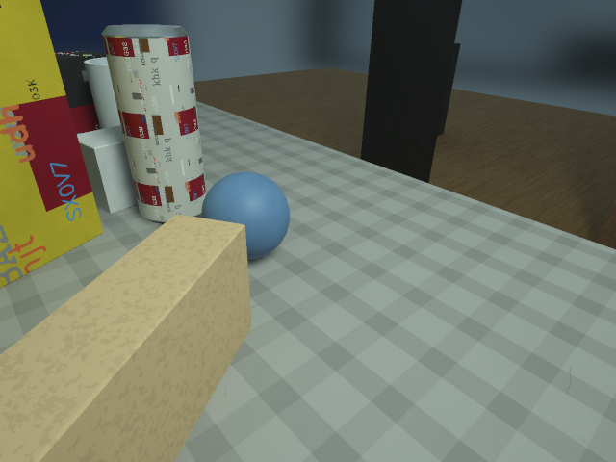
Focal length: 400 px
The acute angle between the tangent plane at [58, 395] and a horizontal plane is 0°.
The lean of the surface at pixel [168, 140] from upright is 0°.
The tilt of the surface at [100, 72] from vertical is 0°.
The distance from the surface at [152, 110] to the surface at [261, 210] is 102 mm.
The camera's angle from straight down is 60°.
